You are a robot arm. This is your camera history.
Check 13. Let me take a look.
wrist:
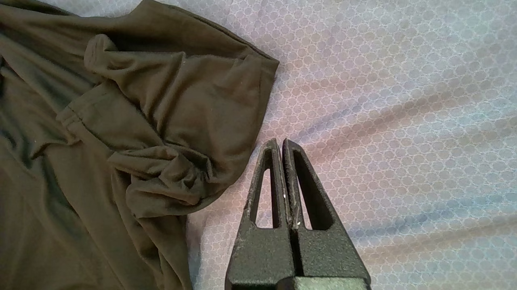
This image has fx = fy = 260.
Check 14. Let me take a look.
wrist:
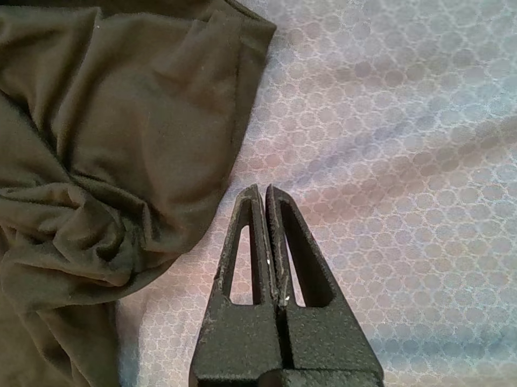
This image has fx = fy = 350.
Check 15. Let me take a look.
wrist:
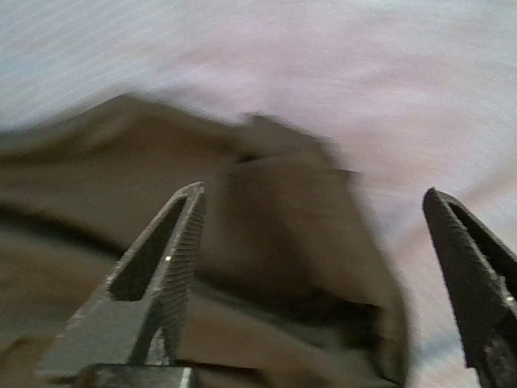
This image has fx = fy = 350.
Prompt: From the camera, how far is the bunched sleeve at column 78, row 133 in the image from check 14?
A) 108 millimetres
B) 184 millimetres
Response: B)

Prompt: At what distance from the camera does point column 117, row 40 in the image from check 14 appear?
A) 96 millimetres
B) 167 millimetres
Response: B)

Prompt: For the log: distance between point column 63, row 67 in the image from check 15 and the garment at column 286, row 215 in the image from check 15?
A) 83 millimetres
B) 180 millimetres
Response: B)

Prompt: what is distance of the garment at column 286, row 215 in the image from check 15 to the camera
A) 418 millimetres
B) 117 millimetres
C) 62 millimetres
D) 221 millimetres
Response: D)

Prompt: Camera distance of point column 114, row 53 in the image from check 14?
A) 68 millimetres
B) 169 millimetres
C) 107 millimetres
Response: B)

